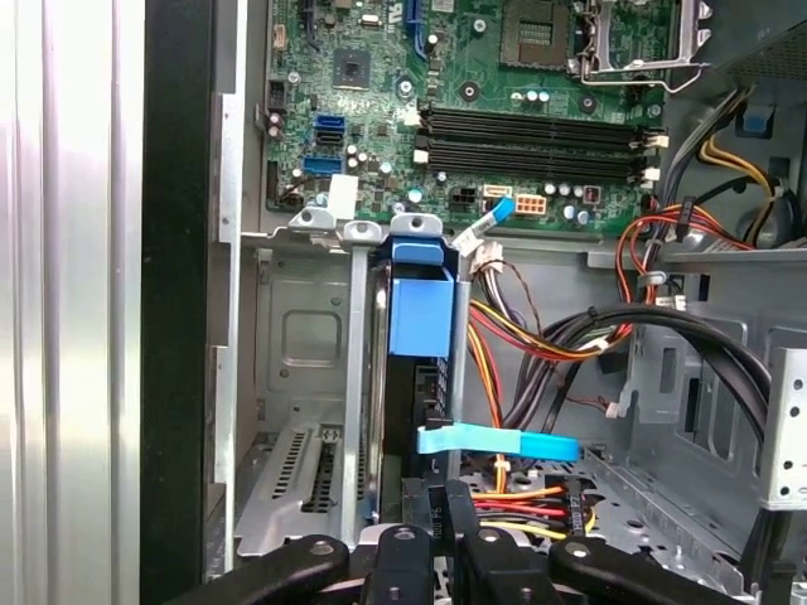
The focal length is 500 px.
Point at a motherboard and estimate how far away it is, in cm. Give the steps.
Pixel: (452, 103)
Edge pixels: (266, 100), (661, 122)
Span in the image = sqrt((661 - 266)**2 + (122 - 100)**2) = 396 px
Actual span ~ 24.5 cm
Depth = focal length * actual span / span in the image = 500 * 24.5 / 396 = 30.9 cm
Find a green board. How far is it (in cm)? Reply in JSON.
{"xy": [467, 57], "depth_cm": 30.2}
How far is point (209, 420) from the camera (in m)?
0.15
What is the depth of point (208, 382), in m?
0.15
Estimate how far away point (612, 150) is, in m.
0.31
